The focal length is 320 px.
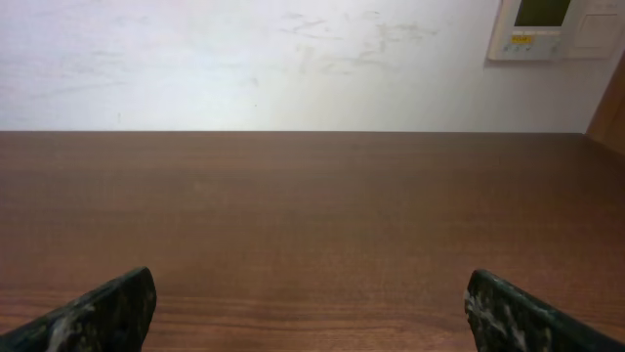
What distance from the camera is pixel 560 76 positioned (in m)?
0.59

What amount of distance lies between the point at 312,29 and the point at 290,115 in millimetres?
158

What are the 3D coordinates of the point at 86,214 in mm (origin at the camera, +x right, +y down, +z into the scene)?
(-286, 51, 402)

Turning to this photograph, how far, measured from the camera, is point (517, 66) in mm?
582

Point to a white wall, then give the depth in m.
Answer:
[292,59], 0.561 m

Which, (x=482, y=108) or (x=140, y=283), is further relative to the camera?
(x=482, y=108)

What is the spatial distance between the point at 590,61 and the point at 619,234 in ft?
1.23

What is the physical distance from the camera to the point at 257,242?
0.36m

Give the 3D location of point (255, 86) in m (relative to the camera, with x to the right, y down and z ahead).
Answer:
(-0.100, -0.162, 0.581)

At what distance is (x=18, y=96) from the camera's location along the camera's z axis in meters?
0.57

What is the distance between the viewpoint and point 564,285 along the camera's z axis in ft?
1.03

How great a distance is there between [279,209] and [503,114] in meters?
0.50

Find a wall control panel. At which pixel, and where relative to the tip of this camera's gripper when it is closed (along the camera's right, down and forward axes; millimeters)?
[547, 27], offset (418, -293, 456)

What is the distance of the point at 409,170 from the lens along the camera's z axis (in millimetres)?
507

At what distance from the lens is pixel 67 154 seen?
54.3 centimetres

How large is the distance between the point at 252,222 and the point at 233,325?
14.0cm

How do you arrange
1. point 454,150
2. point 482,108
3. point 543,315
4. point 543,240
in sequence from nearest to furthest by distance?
point 543,315
point 543,240
point 454,150
point 482,108

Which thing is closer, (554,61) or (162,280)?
(162,280)

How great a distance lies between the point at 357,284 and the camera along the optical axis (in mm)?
313
